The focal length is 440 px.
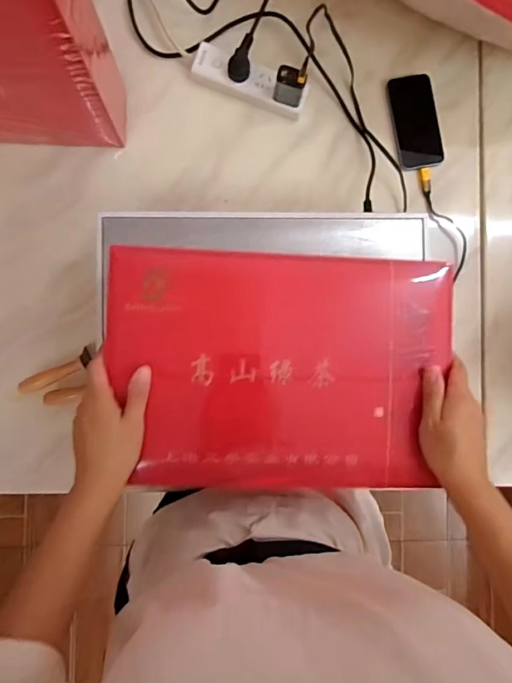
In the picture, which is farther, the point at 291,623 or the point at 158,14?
the point at 158,14

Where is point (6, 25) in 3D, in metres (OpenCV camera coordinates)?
(-0.299, -0.379, 0.526)

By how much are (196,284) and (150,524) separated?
332 mm

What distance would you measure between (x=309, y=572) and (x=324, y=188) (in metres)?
0.553

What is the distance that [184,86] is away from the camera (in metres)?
0.667

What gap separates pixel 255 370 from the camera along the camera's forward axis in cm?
44.4

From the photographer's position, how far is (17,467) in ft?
2.185

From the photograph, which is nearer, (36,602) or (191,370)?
(36,602)

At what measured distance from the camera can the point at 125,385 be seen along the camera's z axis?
1.410 feet

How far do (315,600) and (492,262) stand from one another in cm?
60.7

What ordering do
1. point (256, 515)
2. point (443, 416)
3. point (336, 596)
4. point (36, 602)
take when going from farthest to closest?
point (256, 515), point (443, 416), point (36, 602), point (336, 596)

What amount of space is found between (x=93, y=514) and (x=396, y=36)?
793mm

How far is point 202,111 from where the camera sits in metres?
0.669

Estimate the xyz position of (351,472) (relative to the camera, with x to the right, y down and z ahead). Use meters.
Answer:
(0.099, 0.135, 0.450)

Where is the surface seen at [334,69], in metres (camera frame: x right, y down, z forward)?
(0.121, -0.421, 0.676)

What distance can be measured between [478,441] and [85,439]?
0.375 meters

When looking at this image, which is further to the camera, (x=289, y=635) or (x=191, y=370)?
(x=191, y=370)

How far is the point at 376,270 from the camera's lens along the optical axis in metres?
0.461

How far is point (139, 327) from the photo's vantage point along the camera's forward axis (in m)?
0.442

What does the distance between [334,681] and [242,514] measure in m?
0.250

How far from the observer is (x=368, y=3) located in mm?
684

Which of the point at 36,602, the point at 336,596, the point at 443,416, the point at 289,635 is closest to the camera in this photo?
the point at 289,635

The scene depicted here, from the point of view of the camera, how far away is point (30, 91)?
2.004 feet
